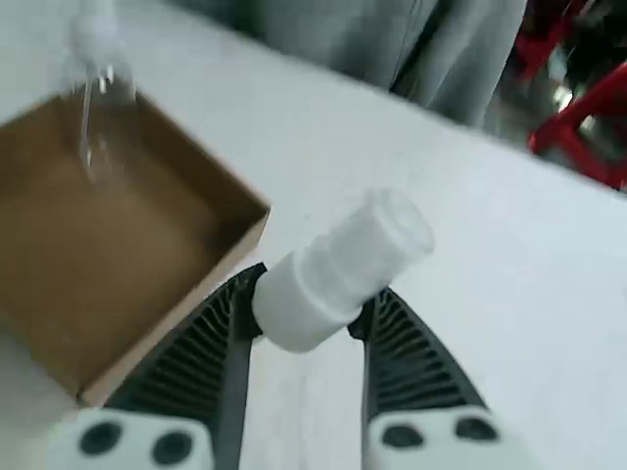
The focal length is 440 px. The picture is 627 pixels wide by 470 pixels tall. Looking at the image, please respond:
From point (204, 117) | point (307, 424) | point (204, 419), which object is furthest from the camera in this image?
point (204, 117)

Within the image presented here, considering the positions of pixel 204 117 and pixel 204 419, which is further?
pixel 204 117

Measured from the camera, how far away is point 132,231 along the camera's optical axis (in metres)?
0.331

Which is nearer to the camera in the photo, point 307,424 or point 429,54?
point 307,424

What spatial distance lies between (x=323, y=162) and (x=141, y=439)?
355 millimetres

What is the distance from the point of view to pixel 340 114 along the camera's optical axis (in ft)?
1.478

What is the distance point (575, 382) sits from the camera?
0.374m

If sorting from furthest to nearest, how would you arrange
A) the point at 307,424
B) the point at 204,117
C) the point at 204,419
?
the point at 204,117 > the point at 307,424 > the point at 204,419

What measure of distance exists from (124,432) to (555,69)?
6.560ft

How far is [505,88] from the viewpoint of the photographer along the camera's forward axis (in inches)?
61.23

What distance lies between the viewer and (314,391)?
307 millimetres

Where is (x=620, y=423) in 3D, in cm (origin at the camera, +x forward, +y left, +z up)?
(36.1, -25.6, -15.9)

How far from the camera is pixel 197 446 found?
72 mm

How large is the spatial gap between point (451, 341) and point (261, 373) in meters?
0.156

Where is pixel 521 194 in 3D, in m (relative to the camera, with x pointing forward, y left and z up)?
(0.467, -0.223, 0.037)

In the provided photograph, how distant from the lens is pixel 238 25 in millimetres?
456

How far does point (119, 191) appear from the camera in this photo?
0.346m

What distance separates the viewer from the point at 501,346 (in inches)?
14.49

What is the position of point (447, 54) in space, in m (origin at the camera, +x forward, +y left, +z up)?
(0.445, -0.138, 0.175)

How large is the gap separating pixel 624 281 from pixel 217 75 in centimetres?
45.7

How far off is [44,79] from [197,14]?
0.165 m

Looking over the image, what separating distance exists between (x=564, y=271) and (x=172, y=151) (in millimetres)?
377
